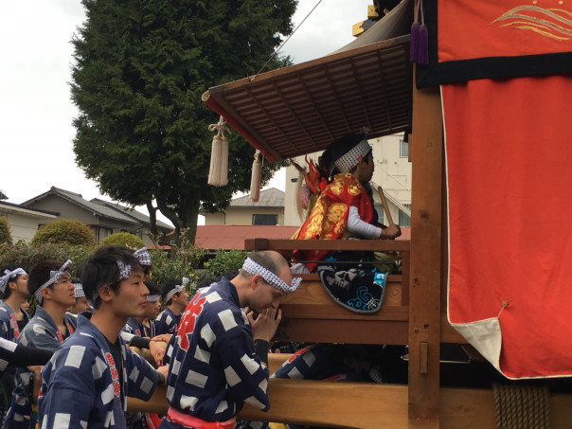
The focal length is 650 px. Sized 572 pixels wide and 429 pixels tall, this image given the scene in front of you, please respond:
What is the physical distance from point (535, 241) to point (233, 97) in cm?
207

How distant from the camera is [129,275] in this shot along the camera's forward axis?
3.04 meters

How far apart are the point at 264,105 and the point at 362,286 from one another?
4.82 feet

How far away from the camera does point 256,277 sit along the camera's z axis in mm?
3594

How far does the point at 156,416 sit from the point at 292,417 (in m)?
2.22

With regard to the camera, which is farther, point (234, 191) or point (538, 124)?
point (234, 191)

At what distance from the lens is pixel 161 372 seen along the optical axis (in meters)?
3.80

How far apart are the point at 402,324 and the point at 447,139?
3.61ft

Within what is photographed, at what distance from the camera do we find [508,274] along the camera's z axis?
11.1 feet

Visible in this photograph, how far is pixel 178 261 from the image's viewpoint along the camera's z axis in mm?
12883

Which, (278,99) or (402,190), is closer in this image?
(278,99)

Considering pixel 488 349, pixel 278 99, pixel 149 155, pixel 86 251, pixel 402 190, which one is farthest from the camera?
pixel 402 190

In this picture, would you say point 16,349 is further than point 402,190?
No

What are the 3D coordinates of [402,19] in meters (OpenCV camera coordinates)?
(0.73, -1.22, 4.08)

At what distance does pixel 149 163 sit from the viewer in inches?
832

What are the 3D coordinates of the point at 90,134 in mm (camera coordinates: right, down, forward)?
(-6641, -2701, 22078)

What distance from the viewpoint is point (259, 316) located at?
12.2 feet

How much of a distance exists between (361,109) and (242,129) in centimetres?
101

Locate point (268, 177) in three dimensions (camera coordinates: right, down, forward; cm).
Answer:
(-60, -127, 2242)

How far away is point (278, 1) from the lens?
2295cm

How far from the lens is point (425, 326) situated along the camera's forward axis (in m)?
3.55

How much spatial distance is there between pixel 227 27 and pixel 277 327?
19235mm

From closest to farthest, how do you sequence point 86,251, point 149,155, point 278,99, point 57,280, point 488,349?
point 488,349 < point 278,99 < point 57,280 < point 86,251 < point 149,155
